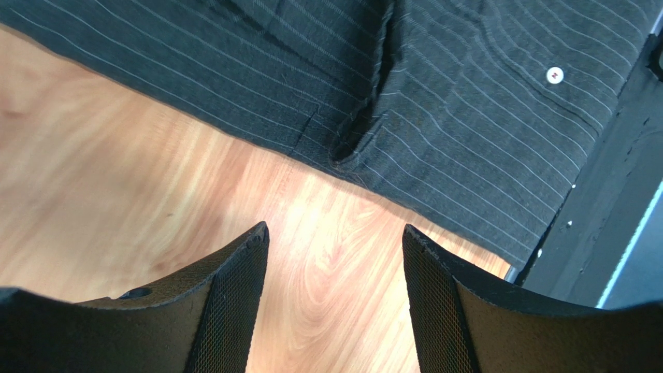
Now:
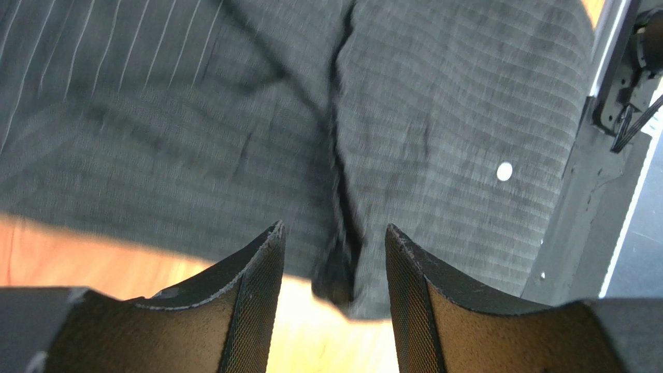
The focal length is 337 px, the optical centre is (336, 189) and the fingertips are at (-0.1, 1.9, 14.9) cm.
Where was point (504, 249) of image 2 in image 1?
[535, 170]
